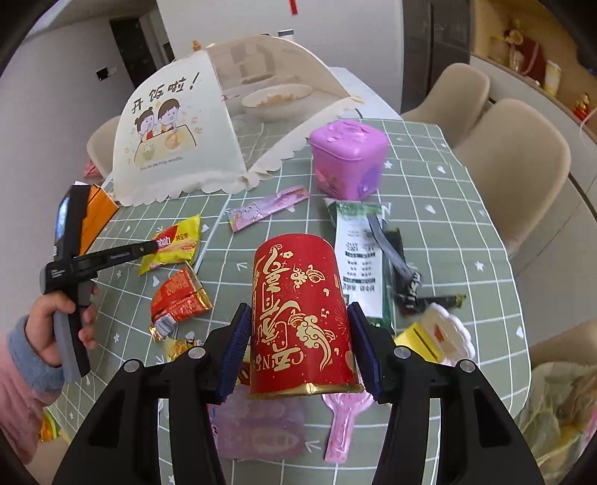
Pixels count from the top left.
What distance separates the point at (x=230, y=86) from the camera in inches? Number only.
22.5
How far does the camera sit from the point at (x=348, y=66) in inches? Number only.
53.8
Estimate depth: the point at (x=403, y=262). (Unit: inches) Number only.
8.5
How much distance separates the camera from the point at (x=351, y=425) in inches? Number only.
6.3
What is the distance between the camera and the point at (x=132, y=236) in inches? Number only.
13.3
